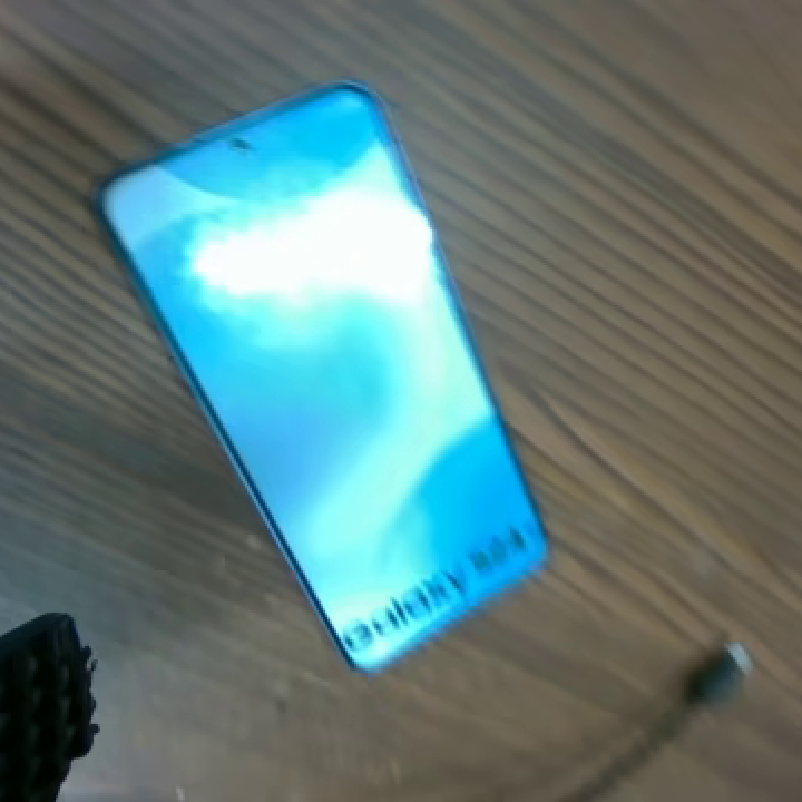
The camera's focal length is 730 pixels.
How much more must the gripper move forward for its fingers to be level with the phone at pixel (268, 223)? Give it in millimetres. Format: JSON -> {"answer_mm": 113}
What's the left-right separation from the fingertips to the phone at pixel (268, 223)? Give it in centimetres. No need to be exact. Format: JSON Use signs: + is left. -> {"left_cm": 4}
